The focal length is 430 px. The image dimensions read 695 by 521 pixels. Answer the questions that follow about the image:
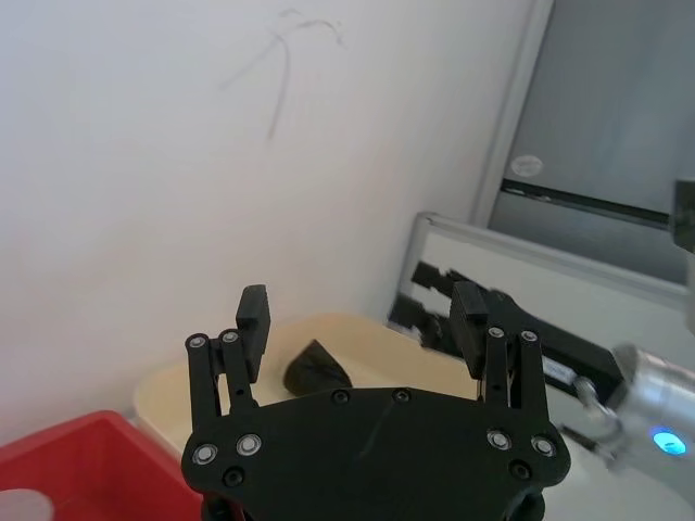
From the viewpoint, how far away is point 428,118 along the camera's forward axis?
69.9 centimetres

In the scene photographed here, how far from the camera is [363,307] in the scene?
0.786m

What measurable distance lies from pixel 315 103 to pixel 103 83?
0.238m

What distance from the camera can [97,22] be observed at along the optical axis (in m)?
0.306

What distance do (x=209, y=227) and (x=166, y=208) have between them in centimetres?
5.6

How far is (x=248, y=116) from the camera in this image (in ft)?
1.440

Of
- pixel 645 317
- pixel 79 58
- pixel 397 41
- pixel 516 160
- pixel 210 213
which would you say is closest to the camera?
pixel 79 58

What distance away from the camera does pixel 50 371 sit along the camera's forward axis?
1.214ft

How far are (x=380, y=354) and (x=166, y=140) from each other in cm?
42.6

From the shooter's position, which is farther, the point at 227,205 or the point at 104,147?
the point at 227,205

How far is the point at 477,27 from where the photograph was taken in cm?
70.1

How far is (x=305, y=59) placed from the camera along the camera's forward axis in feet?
1.529

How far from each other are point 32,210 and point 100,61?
0.123 metres

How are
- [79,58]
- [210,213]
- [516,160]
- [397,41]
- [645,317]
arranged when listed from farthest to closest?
1. [516,160]
2. [645,317]
3. [397,41]
4. [210,213]
5. [79,58]

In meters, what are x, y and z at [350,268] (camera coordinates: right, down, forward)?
(0.006, 0.011, 0.700)

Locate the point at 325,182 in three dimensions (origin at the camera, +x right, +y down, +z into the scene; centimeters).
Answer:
(-2.9, -10.5, 57.2)

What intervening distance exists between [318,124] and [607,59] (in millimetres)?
560

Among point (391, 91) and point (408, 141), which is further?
point (408, 141)

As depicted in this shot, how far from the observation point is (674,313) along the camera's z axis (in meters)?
0.604

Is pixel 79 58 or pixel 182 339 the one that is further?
pixel 182 339

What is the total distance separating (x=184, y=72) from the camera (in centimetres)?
36.9

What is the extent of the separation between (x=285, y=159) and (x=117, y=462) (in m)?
0.348

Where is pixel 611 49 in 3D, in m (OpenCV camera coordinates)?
(0.455, -0.365, 0.726)
